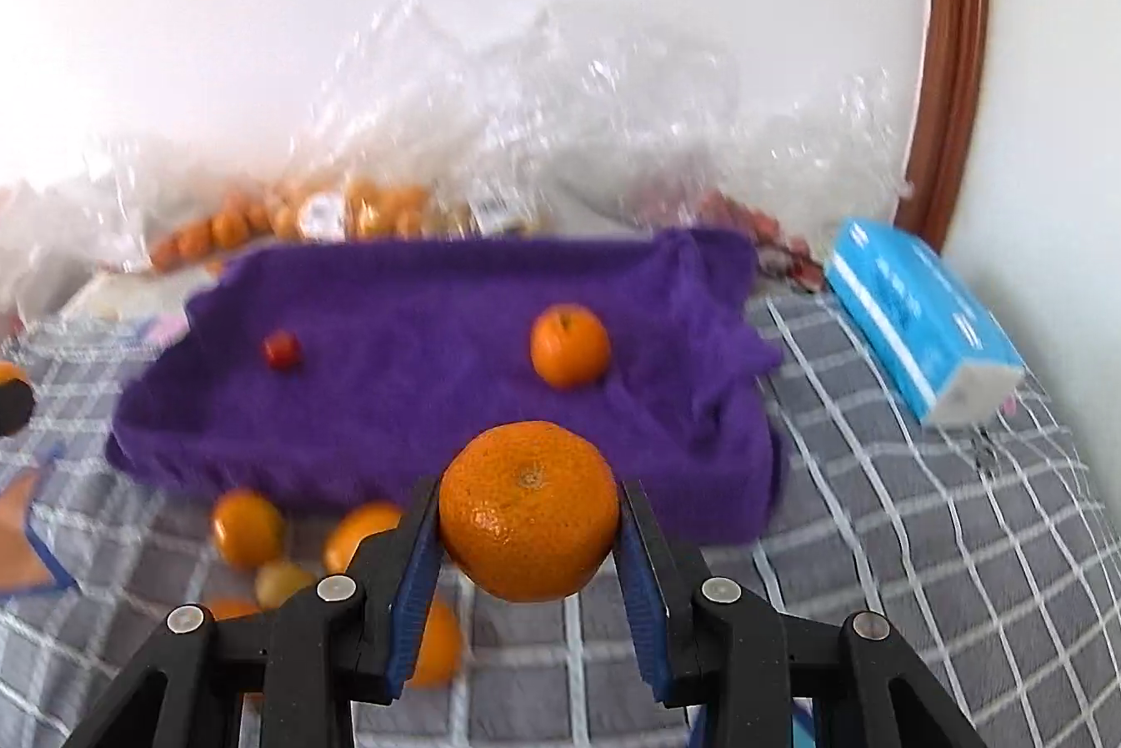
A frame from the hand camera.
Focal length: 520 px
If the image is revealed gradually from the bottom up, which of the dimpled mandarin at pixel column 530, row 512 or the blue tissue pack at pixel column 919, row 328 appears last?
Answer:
The blue tissue pack.
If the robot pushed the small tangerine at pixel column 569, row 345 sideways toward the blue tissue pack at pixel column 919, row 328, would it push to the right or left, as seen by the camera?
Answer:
Right.
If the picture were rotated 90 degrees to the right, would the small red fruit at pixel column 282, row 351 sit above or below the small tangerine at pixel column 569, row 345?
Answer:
Above.
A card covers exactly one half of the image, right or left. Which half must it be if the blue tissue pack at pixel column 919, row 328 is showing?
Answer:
Left.
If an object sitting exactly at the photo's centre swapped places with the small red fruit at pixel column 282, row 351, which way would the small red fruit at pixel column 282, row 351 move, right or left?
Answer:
Right.
